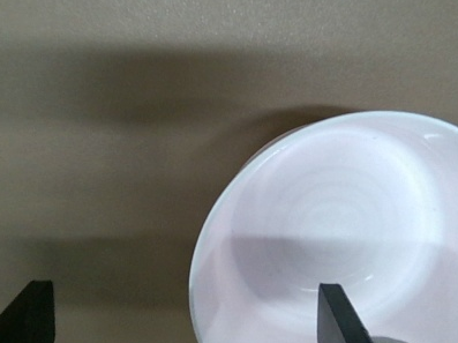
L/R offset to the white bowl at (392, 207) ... Right 8.4 cm.
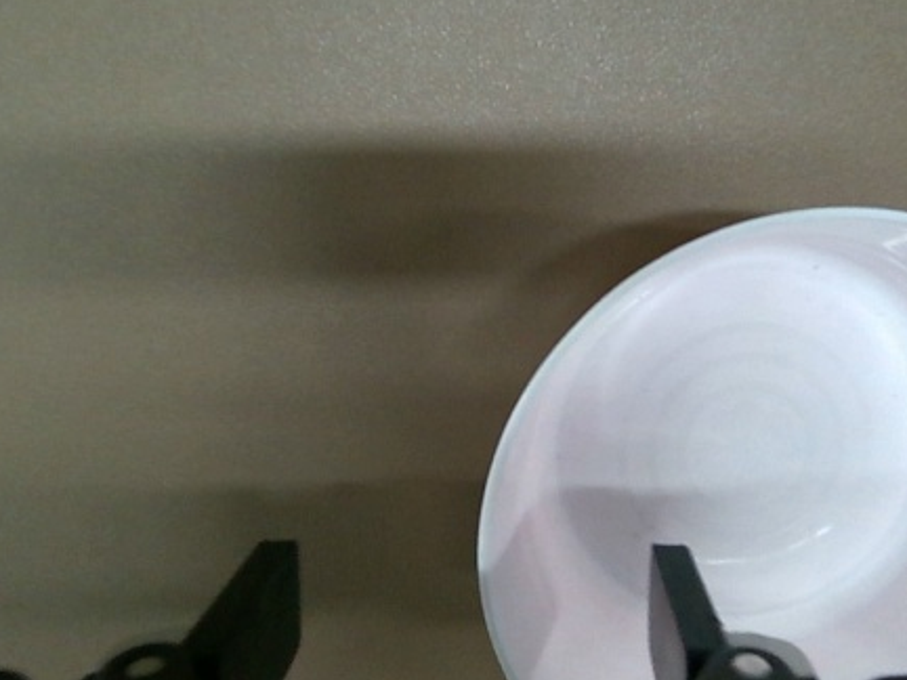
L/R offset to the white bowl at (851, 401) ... Right 8.3 cm.
